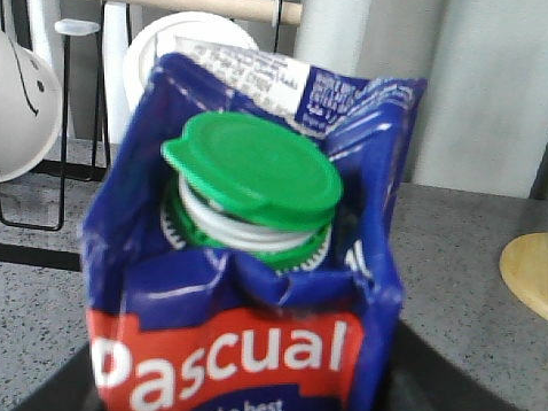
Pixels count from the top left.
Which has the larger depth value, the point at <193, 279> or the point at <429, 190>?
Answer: The point at <429, 190> is the farther one.
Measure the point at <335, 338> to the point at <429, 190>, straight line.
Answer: Roughly 496 millimeters in a straight line.
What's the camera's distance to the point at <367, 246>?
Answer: It's 84 millimeters away.
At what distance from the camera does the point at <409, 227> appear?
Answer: About 489 millimeters.
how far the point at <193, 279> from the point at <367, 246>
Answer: It's about 26 millimeters.
